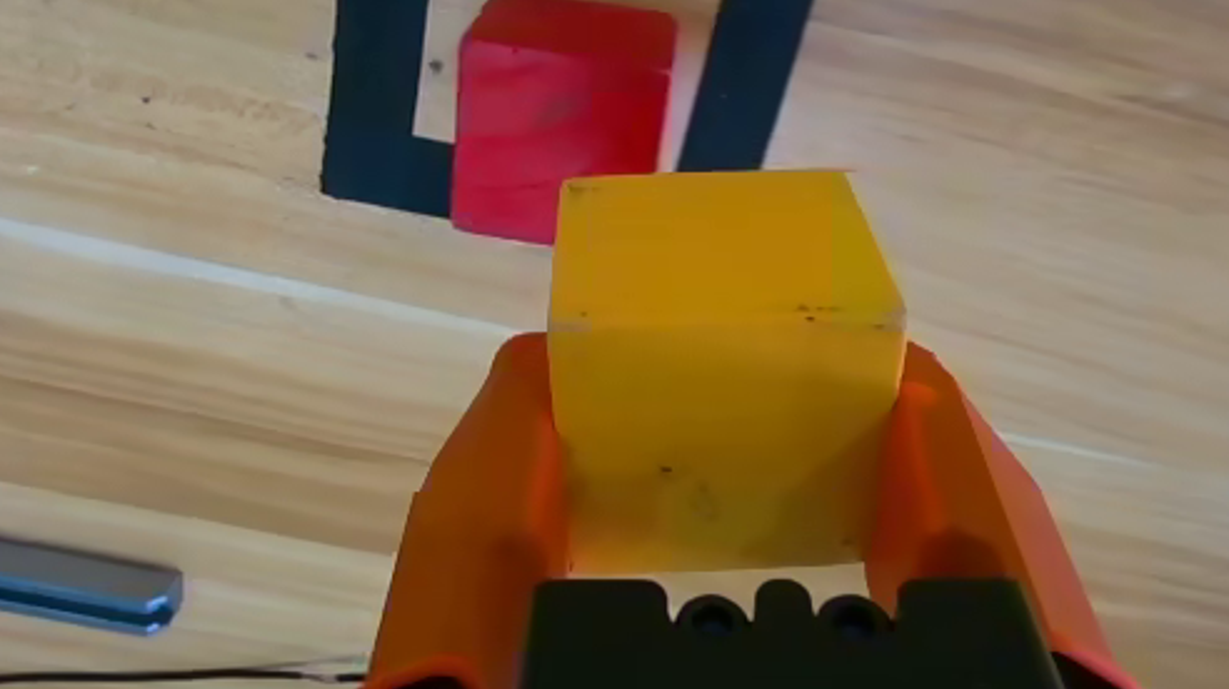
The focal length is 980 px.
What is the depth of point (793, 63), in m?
0.219
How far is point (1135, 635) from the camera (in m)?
0.312
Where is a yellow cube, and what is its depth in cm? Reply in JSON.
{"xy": [723, 363], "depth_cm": 11.7}
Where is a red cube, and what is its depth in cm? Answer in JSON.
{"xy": [560, 106], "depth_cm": 18.2}
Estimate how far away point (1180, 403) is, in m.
0.264
